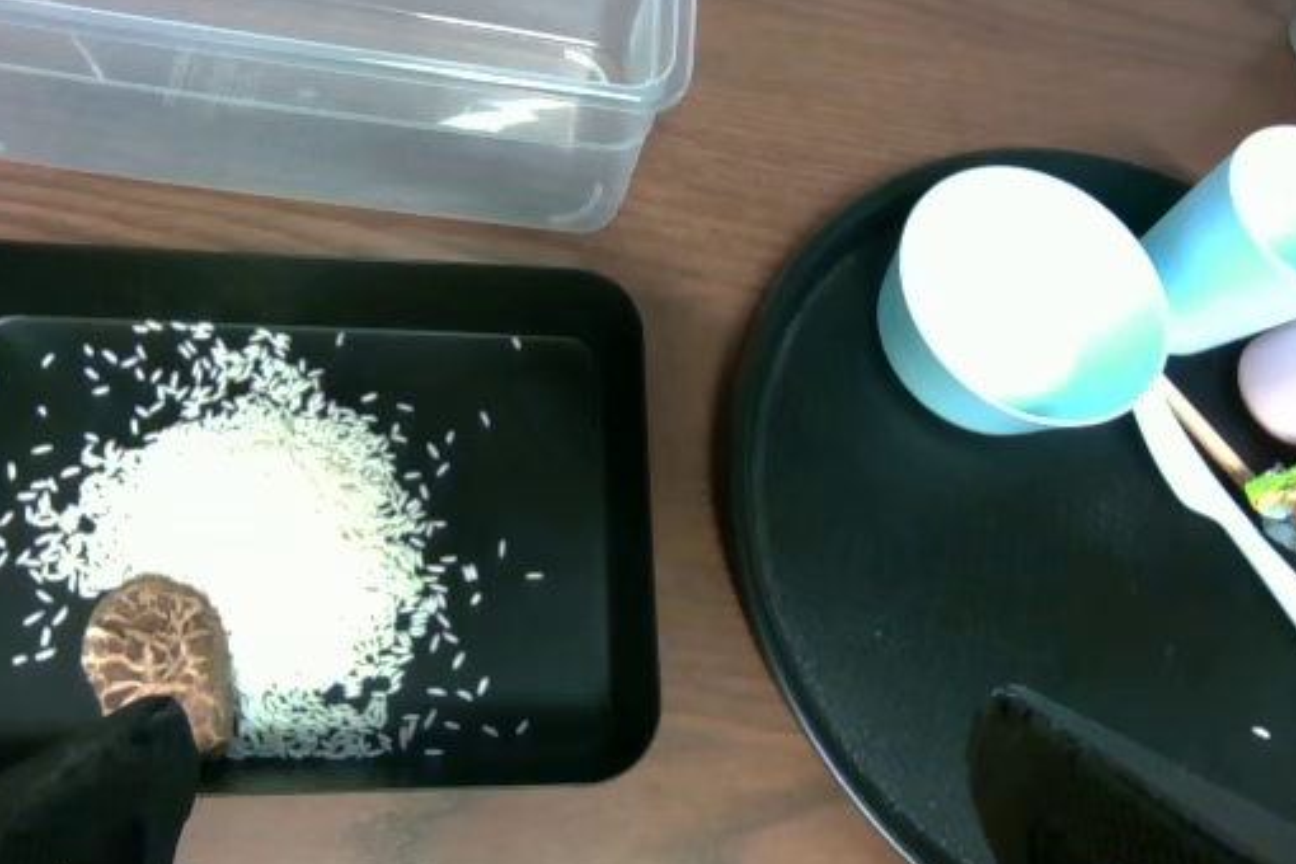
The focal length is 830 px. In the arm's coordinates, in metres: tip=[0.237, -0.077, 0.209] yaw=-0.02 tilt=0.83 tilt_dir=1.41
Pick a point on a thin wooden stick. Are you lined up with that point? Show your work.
Thin wooden stick: at (1198, 425)
Where the gripper would land if lowered vertically: (485, 746)
Error right in the image ≈ 0.316 m
Error up in the image ≈ 0.141 m
Image right, in the arm's axes = (cos(yaw), sin(yaw)) = (cos(-0.02), sin(-0.02)) = (1.000, -0.020)
Image up, in the arm's axes = (-sin(yaw), cos(yaw)) = (0.020, 1.000)
Move = error right × image right + error up × image up = 0.316 × (1.000, -0.020) + 0.141 × (0.020, 1.000) = (0.319, 0.135) m
Target = tip + move = (0.237, -0.077) + (0.319, 0.135) = (0.556, 0.058) m
Distance to move = √(0.319² + 0.135²) = 0.346 m
Lined up (within 0.02 m)? 0.346 ≥ 0.02, so no
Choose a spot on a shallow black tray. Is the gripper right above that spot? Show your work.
Shallow black tray: at (966, 565)
Where the gripper would land if lowered vertically: (485, 746)
Error right in the image ≈ 0.195 m
Error up in the image ≈ 0.073 m
Image right, in the arm's axes = (cos(yaw), sin(yaw)) = (cos(-0.02), sin(-0.02)) = (1.000, -0.020)
Image up, in the arm's axes = (-sin(yaw), cos(yaw)) = (0.020, 1.000)
Move = error right × image right + error up × image up = 0.195 × (1.000, -0.020) + 0.073 × (0.020, 1.000) = (0.196, 0.069) m
Target = tip + move = (0.237, -0.077) + (0.196, 0.069) = (0.433, -0.008) m
Distance to move = √(0.196² + 0.069²) = 0.208 m
Lined up (within 0.02 m)? 0.208 ≥ 0.02, so no
